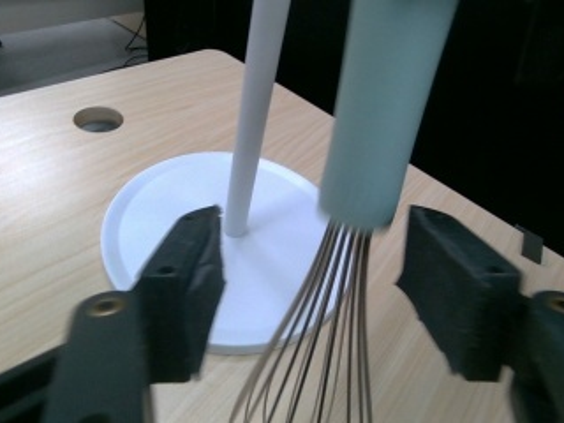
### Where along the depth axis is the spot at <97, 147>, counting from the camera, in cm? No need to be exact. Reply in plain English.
From the lens, the spot at <97, 147> is about 38 cm away.

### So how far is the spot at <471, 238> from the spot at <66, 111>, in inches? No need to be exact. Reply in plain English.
The distance of the spot at <471, 238> from the spot at <66, 111> is about 17 in.

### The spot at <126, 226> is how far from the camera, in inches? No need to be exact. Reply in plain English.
From the viewpoint of this photo, the spot at <126, 226> is 12 in away.

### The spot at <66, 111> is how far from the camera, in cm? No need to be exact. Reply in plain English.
The camera sees the spot at <66, 111> at a depth of 40 cm.

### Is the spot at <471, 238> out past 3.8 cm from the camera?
yes

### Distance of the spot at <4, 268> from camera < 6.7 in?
no

